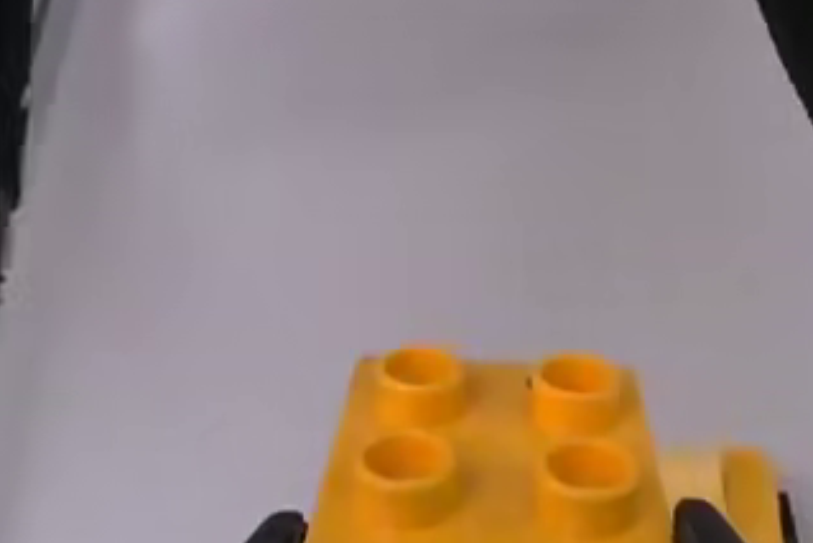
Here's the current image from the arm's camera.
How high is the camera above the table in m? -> 0.263
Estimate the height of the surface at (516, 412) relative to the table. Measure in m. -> 0.173
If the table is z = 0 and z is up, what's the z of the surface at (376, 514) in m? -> 0.187
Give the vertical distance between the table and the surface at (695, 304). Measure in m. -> 0.000
